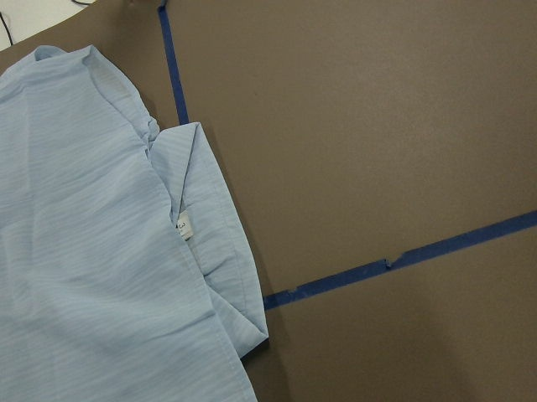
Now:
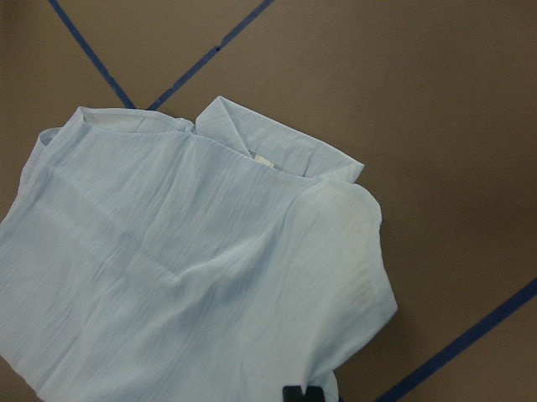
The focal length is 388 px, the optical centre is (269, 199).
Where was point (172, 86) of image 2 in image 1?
[293, 291]
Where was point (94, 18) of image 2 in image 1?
[216, 119]
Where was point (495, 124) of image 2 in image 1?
out of view
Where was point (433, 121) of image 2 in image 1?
out of view
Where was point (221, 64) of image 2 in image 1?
[385, 298]
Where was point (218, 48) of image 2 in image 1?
[389, 266]
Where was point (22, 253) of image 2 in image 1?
out of view
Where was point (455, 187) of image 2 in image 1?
out of view
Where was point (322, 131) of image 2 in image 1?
out of view
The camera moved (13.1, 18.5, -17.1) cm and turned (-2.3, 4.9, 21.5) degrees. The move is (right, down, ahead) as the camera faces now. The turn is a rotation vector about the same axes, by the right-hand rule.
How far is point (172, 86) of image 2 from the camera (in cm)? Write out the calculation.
In image 1: (293, 291)
Lens distortion: small
With the camera's turn undone = (293, 291) rotated by (2.3, -4.9, -21.5) degrees = (289, 266)
Parallax in y = 266 - 86 = 180 px
Pixels from centre = 266 - 199 = 67 px
Depth = (focal length · move down - pixels from centre · move ahead) / parallax = (388 · 18.5 - 67 · (-17.1)) / 180 = (7178 - (-1145.7)) / 180 = 8323.7 / 180 = 46.2 cm
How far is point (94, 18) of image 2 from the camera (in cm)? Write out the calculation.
In image 1: (216, 119)
Lens distortion: small
With the camera's turn undone = (216, 119) rotated by (2.3, -4.9, -21.5) degrees = (152, 133)
Parallax in y = 133 - 18 = 115 px
Pixels from centre = 133 - 199 = -66 px
Depth = (focal length · move down - pixels from centre · move ahead) / parallax = (388 · 18.5 - (-66) · (-17.1)) / 115 = (7178 - 1128.6) / 115 = 6049.4 / 115 = 52.6 cm
